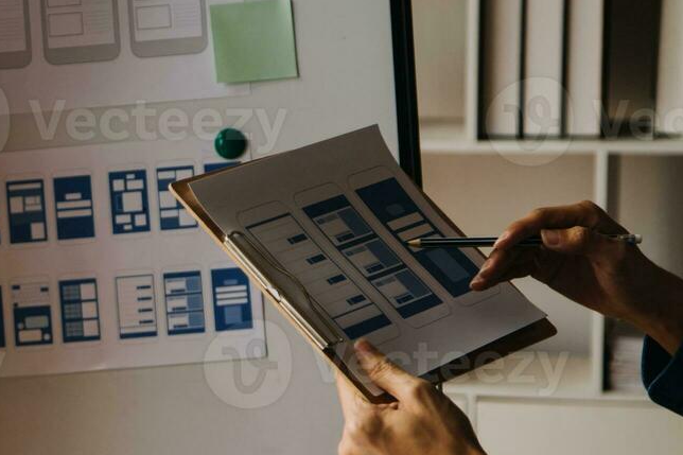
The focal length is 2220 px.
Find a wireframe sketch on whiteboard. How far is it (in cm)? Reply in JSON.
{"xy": [88, 263], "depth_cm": 198.8}
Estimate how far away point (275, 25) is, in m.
1.972
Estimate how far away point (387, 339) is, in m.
1.610
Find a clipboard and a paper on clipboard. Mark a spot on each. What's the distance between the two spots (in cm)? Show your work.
Clipboard: at (320, 318), depth ≈ 160.1 cm
Paper on clipboard: at (360, 259), depth ≈ 164.8 cm
Offset in the image plane ≈ 5.7 cm
Depth offset = 164.8 − 160.1 = 4.7 cm
Distance = √(offset in the image plane² + depth offset²) = √(5.7² + 4.7²) = 7.4 cm
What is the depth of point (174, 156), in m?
1.984
